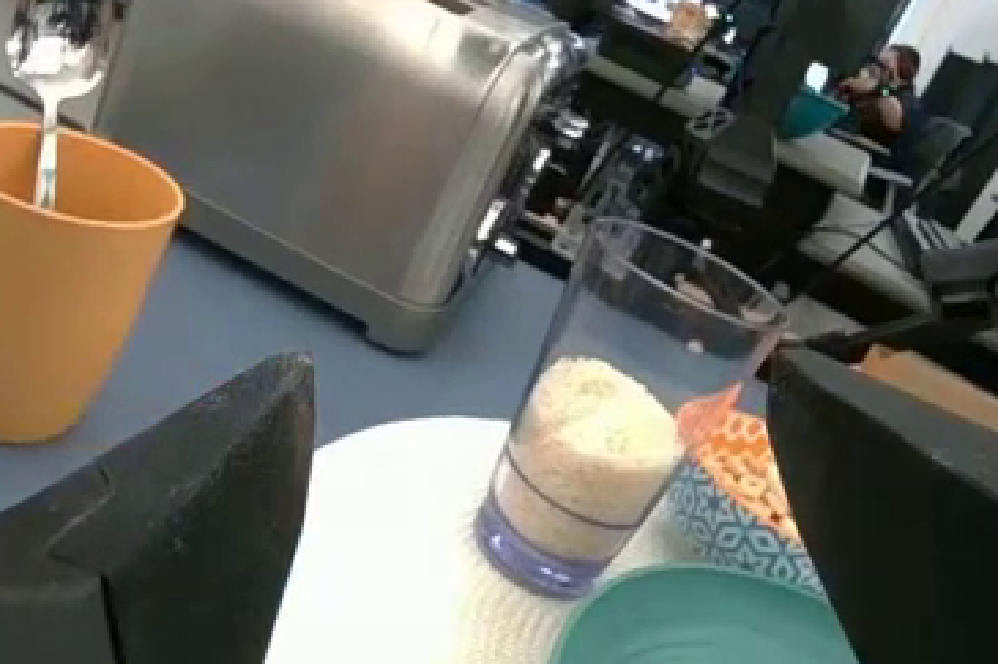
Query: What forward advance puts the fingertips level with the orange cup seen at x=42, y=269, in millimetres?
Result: 185 mm in the pointing direction.
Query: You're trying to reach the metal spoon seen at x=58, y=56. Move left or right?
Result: Left, judging by the image.
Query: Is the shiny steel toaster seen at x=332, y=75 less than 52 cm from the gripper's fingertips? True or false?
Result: true
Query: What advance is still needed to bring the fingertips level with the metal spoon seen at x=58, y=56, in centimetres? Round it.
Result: 25 cm or so.
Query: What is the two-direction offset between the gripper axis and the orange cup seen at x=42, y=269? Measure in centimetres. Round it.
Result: The gripper should go 15 cm to the left and 6 cm down.
